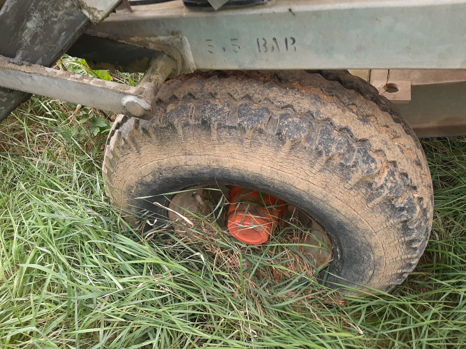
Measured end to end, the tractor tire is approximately 0.66 metres.
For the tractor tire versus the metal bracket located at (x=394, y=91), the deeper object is the metal bracket.
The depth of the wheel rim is 1.59 metres.
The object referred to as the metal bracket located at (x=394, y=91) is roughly 0.10 metres long.
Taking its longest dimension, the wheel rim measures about 0.41 metres.
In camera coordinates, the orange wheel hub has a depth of 1.48 metres.
